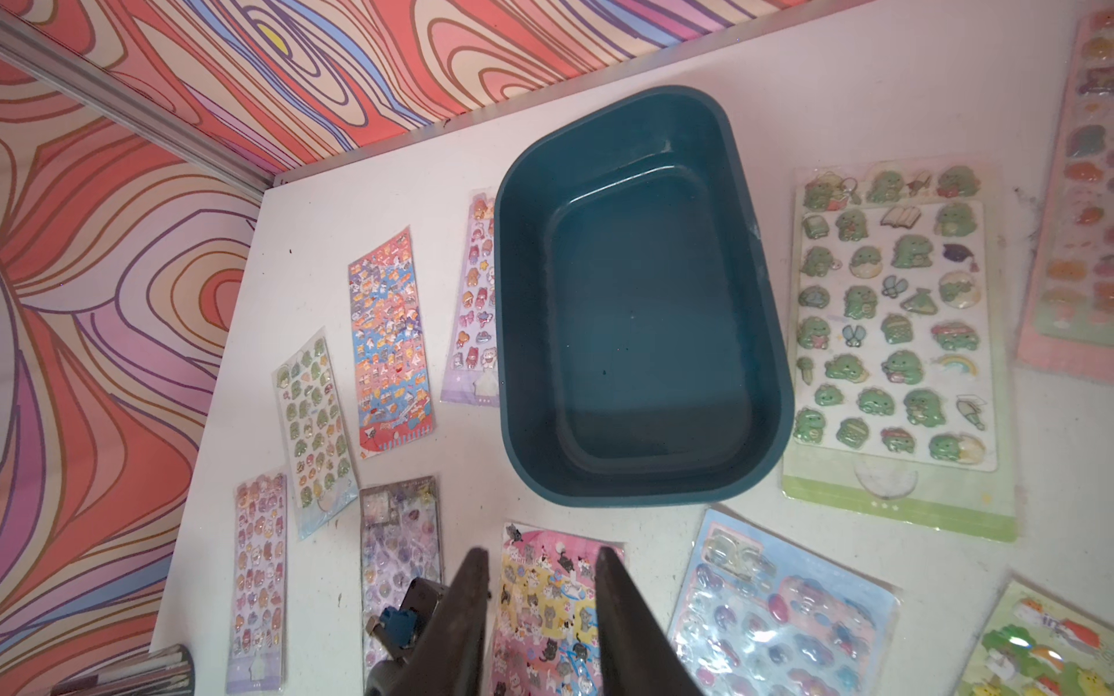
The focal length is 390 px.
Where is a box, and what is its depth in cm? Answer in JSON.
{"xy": [639, 337], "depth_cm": 29.8}
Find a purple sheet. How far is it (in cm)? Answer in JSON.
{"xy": [472, 302], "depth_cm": 38.2}
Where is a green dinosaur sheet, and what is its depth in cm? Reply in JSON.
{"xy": [893, 337], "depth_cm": 23.0}
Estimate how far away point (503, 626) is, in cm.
29.5
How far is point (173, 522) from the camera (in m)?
0.57
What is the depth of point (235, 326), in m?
0.57
